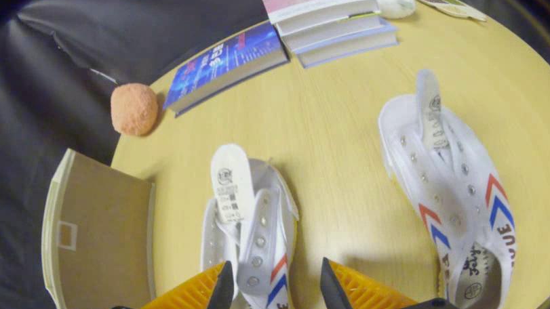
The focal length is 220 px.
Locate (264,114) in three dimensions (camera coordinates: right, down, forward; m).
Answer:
(-0.014, -0.064, 0.305)

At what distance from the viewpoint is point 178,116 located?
417mm

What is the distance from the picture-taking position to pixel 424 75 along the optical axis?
109 mm

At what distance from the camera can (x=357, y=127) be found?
0.771 ft

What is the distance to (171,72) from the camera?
0.607 metres

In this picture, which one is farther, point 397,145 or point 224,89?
point 224,89

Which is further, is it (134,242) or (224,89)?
(224,89)

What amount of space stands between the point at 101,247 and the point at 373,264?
361 millimetres

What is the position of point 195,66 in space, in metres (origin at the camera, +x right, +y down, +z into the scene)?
(-0.170, -0.224, 0.428)

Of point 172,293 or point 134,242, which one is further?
point 134,242

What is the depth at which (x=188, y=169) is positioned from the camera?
0.329 meters

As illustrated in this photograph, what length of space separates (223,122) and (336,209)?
22.7cm

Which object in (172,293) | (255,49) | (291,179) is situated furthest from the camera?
(255,49)

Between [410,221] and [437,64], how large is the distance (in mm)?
247

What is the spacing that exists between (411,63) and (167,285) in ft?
1.693

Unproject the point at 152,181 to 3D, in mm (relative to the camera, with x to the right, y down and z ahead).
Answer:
(-227, 51, 366)

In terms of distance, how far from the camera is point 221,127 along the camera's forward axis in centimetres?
33.5

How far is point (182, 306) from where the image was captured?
0.072 m

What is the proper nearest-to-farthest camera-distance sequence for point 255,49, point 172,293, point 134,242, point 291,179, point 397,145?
point 172,293, point 397,145, point 291,179, point 134,242, point 255,49

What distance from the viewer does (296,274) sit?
0.189 m

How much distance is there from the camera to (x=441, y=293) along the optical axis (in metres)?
0.112

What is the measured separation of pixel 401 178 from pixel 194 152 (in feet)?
0.972

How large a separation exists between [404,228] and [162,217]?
0.340m
